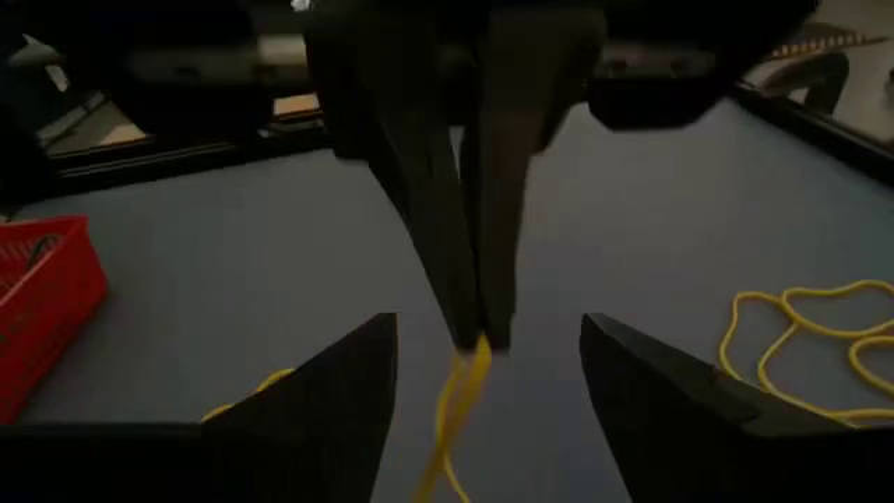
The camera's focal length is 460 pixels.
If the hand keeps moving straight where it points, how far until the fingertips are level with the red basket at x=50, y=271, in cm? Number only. 16.0
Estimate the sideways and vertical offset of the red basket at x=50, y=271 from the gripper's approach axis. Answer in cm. left: 25.8, down: 5.2
